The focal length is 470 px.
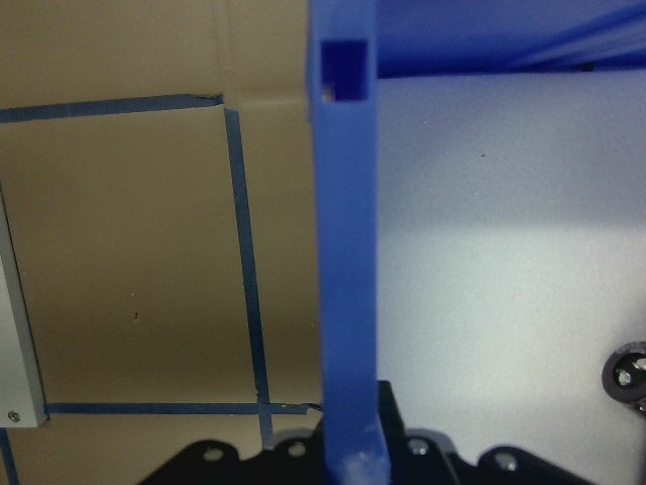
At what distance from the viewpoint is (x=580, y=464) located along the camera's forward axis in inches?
13.14

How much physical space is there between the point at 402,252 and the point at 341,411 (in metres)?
0.216

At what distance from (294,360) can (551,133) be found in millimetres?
240

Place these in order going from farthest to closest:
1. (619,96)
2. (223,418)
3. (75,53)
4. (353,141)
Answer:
(223,418) → (75,53) → (619,96) → (353,141)

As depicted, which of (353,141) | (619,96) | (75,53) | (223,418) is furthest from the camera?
(223,418)

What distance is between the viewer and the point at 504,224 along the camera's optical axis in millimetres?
301

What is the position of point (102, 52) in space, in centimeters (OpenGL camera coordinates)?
(-16.0, 13.5, -33.1)

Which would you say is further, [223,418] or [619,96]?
[223,418]

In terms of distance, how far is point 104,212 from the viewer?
35.6 cm

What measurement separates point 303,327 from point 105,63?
0.240m

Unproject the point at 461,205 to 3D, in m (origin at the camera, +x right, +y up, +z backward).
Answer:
(0.086, 0.023, -0.299)

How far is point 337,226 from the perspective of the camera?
3.50 inches

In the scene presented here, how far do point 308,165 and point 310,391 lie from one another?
6.91 inches

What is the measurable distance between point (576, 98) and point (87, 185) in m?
0.343

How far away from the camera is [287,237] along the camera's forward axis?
0.344 m

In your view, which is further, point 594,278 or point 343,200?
point 594,278

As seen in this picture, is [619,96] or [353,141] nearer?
[353,141]

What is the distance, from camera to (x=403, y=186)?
298 mm

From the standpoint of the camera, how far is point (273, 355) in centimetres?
36.4

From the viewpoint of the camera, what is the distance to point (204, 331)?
1.204 feet

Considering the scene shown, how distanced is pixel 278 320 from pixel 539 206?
0.660 ft

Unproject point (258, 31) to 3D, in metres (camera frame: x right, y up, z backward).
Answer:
(-0.046, 0.142, -0.317)

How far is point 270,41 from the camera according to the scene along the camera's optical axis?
1.041ft
